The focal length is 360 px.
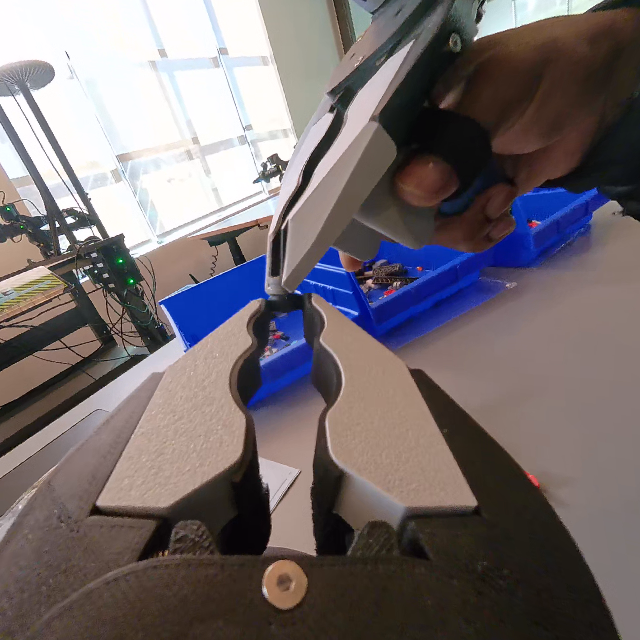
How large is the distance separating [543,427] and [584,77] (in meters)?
0.23

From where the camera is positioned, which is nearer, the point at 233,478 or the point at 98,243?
the point at 233,478

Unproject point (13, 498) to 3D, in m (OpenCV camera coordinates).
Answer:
(-0.365, 0.213, 0.385)

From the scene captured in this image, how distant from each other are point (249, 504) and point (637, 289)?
0.46 meters

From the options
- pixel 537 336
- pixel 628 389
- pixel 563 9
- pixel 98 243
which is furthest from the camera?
pixel 563 9

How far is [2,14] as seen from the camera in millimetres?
2125

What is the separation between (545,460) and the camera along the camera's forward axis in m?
0.27

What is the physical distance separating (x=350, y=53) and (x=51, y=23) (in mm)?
3343

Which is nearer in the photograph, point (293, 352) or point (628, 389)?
point (628, 389)

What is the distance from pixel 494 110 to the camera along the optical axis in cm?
16.8

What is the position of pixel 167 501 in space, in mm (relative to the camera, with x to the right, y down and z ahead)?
(-27, 33, 61)

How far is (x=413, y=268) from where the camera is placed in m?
0.66

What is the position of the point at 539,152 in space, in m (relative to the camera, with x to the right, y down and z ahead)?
(0.109, -0.084, 0.203)

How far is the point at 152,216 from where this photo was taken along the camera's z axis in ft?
9.67

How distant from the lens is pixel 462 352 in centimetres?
41.1

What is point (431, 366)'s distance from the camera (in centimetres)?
40.3

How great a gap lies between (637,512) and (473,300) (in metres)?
0.31

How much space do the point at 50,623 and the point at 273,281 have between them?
114 millimetres

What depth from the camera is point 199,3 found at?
336.2 cm

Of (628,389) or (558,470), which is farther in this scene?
(628,389)

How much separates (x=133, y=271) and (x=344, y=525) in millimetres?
1416

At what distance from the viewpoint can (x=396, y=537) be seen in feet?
0.20

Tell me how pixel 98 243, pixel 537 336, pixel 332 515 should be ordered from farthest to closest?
pixel 98 243, pixel 537 336, pixel 332 515
